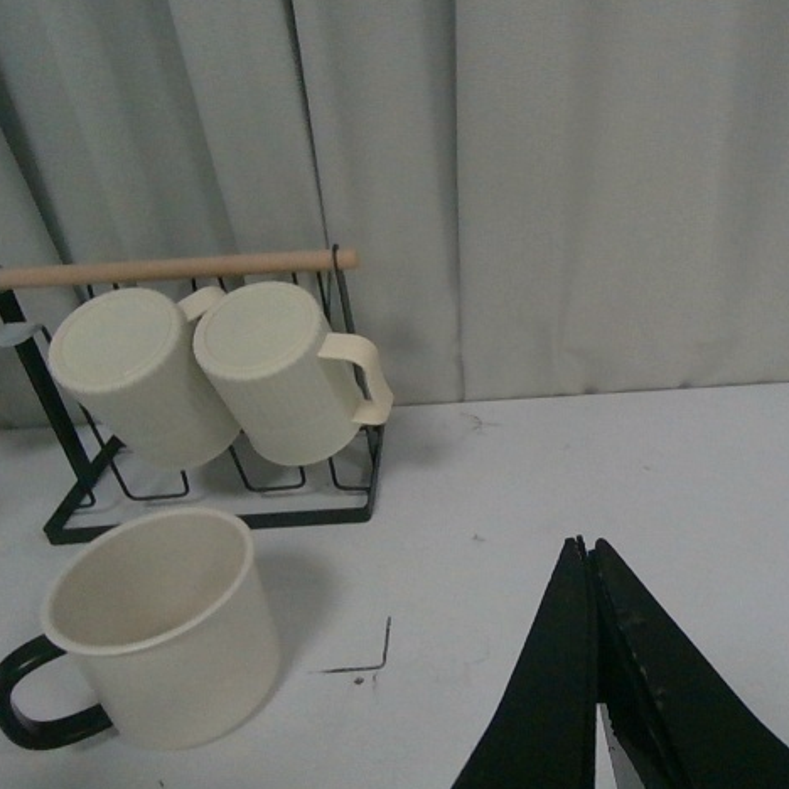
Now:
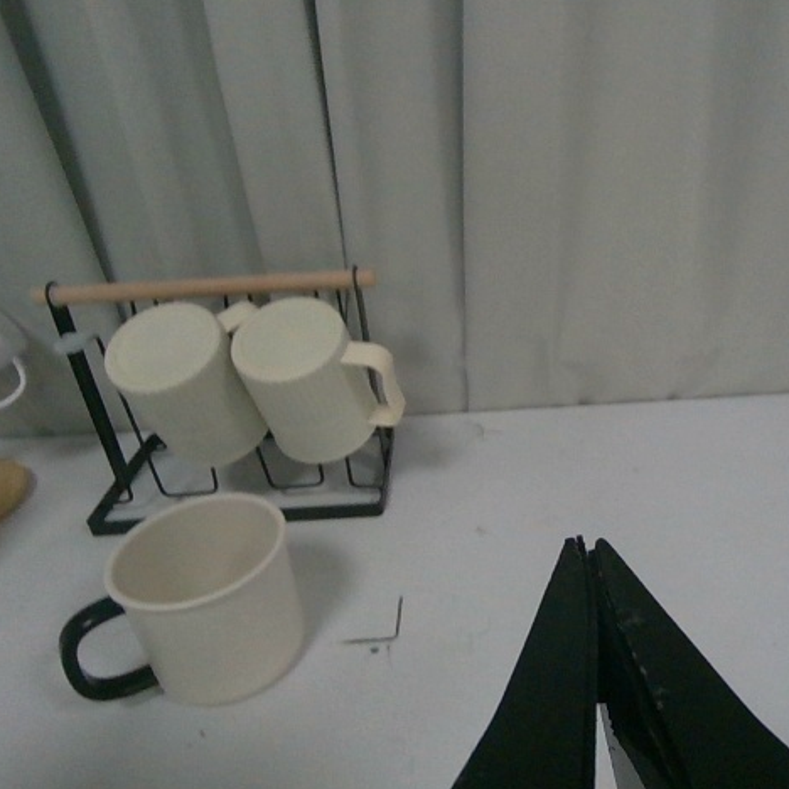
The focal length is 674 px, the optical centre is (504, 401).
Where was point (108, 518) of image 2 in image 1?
[68, 525]
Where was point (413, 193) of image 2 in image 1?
[401, 161]
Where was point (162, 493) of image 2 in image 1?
[128, 496]
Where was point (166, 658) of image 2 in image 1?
[118, 703]
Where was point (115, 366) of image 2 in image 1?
[60, 362]
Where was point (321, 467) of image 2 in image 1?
[301, 469]
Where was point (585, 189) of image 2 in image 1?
[594, 157]
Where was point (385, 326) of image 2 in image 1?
[370, 310]
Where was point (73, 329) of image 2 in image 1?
[20, 316]
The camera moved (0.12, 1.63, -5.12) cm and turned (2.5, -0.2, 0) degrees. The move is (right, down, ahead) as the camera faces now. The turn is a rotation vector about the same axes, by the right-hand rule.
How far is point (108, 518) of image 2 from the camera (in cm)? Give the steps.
Match in image 1: (68, 525)
Lens distortion: small
With the camera's turn undone = (68, 525) rotated by (-2.5, 0.2, 0) degrees = (67, 555)
Disparity in x = 67 − 108 = -41 px
Pixels from centre = 67 − 504 = -437 px
Depth = (focal length × move right − pixels from centre × move ahead) / disparity = (674 × 0.12 − (-437) × (-5.12)) / (-41) = (80.88 − 2237.44) / (-41) = -2156.56 / (-41) = 52.6 cm
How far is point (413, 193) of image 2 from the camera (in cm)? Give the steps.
Match in image 1: (401, 161)
Lens distortion: small
With the camera's turn undone = (401, 161) rotated by (-2.5, 0.2, 0) degrees = (405, 194)
Disparity in x = 405 − 413 = -8 px, too small to triangulate
Depth ≈ 51.5 cm
